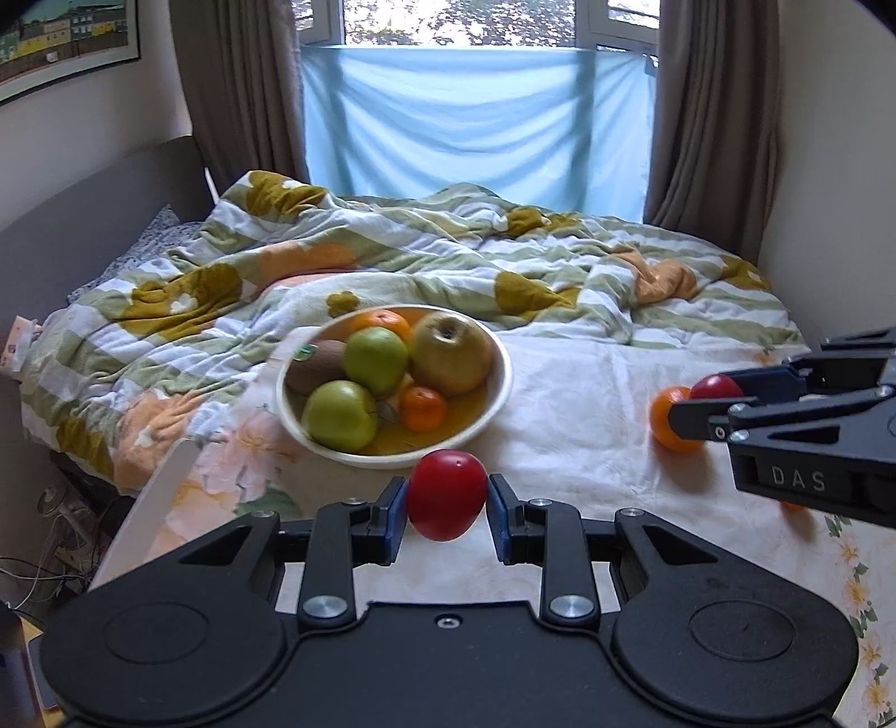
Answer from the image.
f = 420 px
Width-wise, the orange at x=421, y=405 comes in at 0.036 m.
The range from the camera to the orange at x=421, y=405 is 0.307 m.
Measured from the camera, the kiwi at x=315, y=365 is 0.324 m away.
